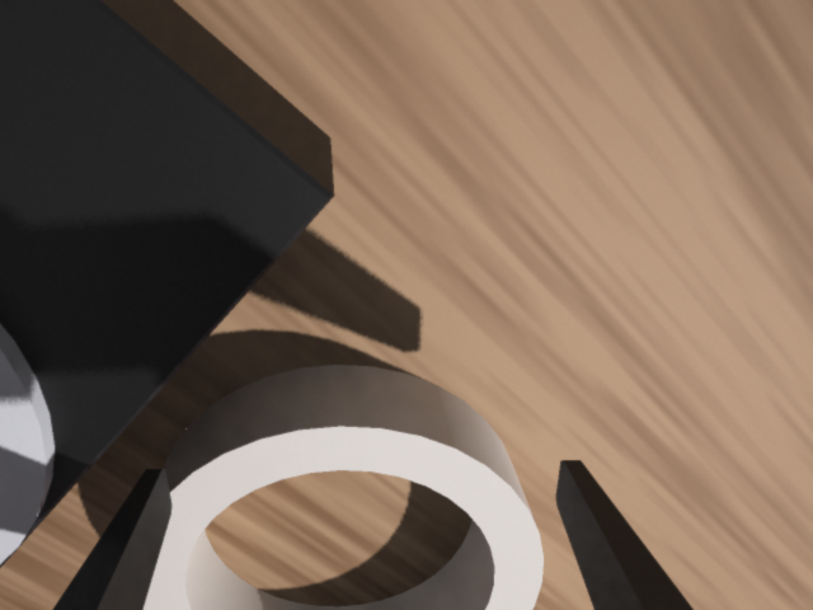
[request] Please say if the box at 64,183 is on the left or right of the tool.
[reply] Left.
[request] The roll of tape at 357,437: offset from the fingertips, in the hand frame? Answer in metres.
[reply] Left: 0.00 meters / up: 0.00 meters / forward: 0.01 meters.
[request] To line the hand up with the spot at pixel 304,324, how far left or right, and how far up or down? Answer in metres.
[reply] Left: 0.01 meters / up: 0.02 meters.
